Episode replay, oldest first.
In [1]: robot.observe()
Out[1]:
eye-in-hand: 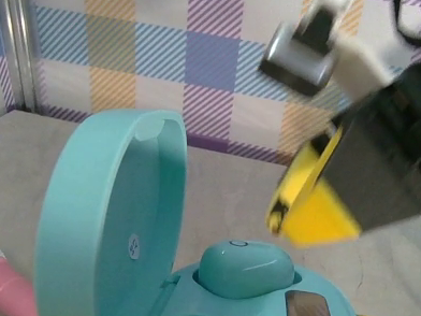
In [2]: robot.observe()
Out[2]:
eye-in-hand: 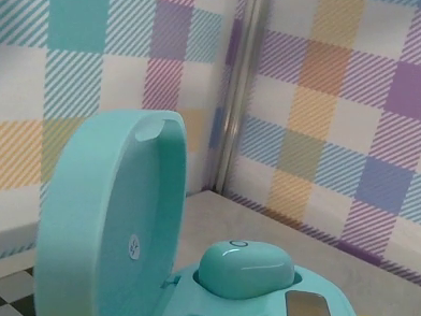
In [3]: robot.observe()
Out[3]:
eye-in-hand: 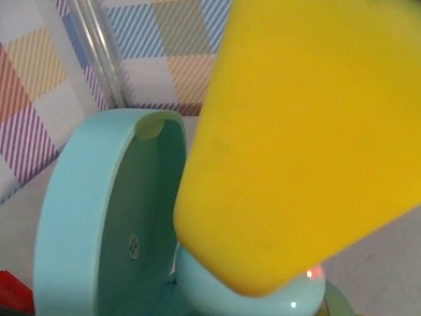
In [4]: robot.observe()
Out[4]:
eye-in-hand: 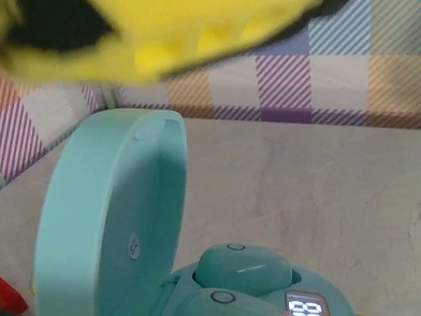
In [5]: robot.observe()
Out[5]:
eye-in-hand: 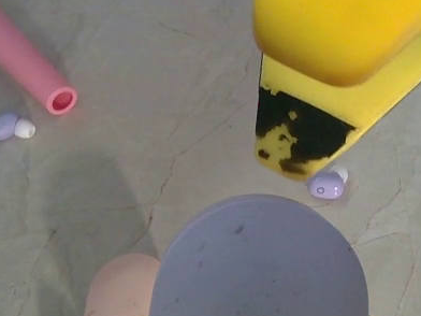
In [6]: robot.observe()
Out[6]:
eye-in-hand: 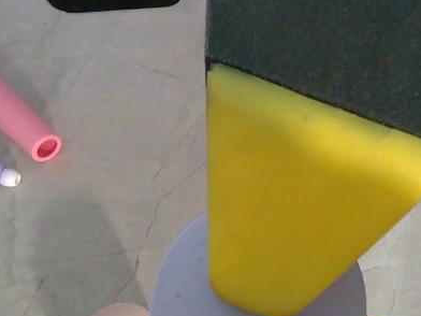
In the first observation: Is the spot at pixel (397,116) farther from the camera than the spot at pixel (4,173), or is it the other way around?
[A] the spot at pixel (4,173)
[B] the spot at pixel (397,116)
A
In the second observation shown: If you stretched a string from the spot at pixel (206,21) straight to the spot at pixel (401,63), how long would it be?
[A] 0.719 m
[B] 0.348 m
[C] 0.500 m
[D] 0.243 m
B
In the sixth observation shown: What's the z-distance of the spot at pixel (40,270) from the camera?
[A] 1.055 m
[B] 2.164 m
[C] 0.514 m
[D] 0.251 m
D
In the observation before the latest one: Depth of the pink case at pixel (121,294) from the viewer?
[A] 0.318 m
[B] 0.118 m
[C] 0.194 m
C
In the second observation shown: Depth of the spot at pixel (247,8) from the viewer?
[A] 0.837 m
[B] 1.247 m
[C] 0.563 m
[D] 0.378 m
A
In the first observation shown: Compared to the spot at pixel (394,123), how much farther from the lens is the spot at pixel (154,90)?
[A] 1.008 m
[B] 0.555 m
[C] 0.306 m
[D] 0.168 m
B
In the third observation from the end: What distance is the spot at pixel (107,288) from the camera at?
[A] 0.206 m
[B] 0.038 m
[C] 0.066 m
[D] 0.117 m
C
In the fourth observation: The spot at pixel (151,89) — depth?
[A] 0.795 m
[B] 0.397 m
A
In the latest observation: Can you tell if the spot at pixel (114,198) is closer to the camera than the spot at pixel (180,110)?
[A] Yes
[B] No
A
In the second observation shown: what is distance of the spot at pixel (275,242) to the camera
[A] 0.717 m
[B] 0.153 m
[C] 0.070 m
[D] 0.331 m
A
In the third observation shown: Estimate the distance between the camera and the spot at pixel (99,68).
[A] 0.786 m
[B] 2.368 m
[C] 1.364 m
A
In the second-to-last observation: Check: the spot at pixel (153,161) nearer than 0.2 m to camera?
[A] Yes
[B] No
B
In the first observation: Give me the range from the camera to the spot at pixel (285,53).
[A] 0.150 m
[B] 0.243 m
B
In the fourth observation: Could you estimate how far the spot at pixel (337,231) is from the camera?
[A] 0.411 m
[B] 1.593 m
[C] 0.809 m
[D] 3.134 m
A
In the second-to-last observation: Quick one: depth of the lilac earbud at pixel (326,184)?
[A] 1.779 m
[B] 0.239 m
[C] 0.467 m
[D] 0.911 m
B
